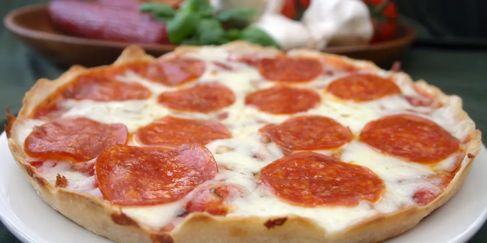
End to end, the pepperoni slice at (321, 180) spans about 70 mm.
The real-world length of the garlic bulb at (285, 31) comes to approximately 53 mm.
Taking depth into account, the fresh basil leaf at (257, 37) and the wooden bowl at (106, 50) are 125 mm apart.
